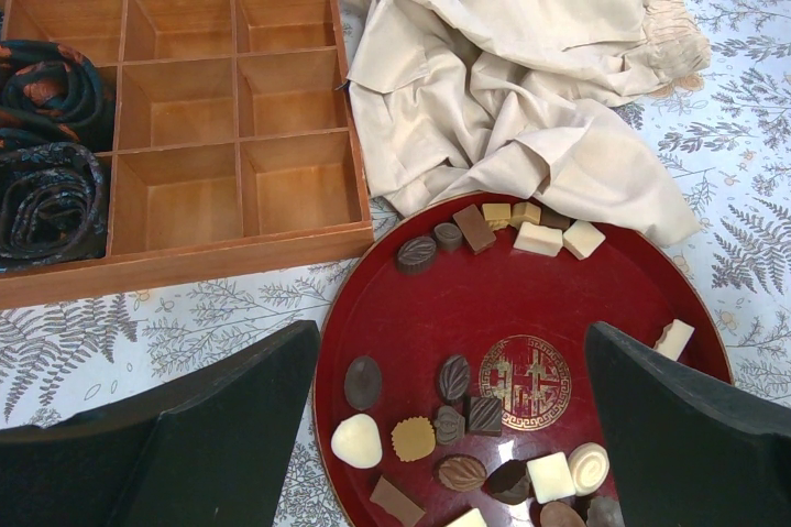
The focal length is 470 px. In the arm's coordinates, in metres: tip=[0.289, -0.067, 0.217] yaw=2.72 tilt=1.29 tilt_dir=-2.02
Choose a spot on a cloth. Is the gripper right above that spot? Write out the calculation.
Cloth: pixel (50, 193)
Where the gripper would land: (428, 411)
Gap right in the image ~ -0.268 m
Gap up in the image ~ 0.136 m
Image right, in the arm's axes = (cos(yaw), sin(yaw)) = (cos(2.72), sin(2.72)) = (-0.912, 0.409)
Image up, in the arm's axes = (-sin(yaw), cos(yaw)) = (-0.409, -0.912)
Move = gap right * image right + gap up * image up = -0.268 * (-0.912, 0.409) + 0.136 * (-0.409, -0.912) = (0.189, -0.234) m
New position = tip + move = (0.289, -0.067) + (0.189, -0.234) = (0.478, -0.301) m
Length of the move = sqrt(0.189**2 + (-0.234)**2) = 0.301 m
Lined up (within 0.02 m)? 0.301 >= 0.02, so no
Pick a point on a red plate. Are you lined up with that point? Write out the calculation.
Red plate: pixel (503, 305)
Where the gripper would land: (428, 411)
Gap right in the image ~ 0.056 m
Gap up in the image ~ 0.080 m
Image right, in the arm's axes = (cos(yaw), sin(yaw)) = (cos(2.72), sin(2.72)) = (-0.912, 0.409)
Image up, in the arm's axes = (-sin(yaw), cos(yaw)) = (-0.409, -0.912)
Move = gap right * image right + gap up * image up = 0.056 * (-0.912, 0.409) + 0.080 * (-0.409, -0.912) = (-0.084, -0.050) m
New position = tip + move = (0.289, -0.067) + (-0.084, -0.050) = (0.205, -0.117) m
Length of the move = sqrt((-0.084)**2 + (-0.050)**2) = 0.098 m
Lined up (within 0.02 m)? 0.098 >= 0.02, so no
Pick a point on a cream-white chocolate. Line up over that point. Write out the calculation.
Cream-white chocolate: pixel (548, 470)
Where the gripper would land: (428, 411)
Gap right in the image ~ 0.081 m
Gap up in the image ~ -0.039 m
Image right, in the arm's axes = (cos(yaw), sin(yaw)) = (cos(2.72), sin(2.72)) = (-0.912, 0.409)
Image up, in the arm's axes = (-sin(yaw), cos(yaw)) = (-0.409, -0.912)
Move = gap right * image right + gap up * image up = 0.081 * (-0.912, 0.409) + (-0.039) * (-0.409, -0.912) = (-0.058, 0.069) m
New position = tip + move = (0.289, -0.067) + (-0.058, 0.069) = (0.231, 0.002) m
Length of the move = sqrt((-0.058)**2 + 0.069**2) = 0.090 m
Lined up before moving (within 0.02 m)? 0.090 >= 0.02, so no
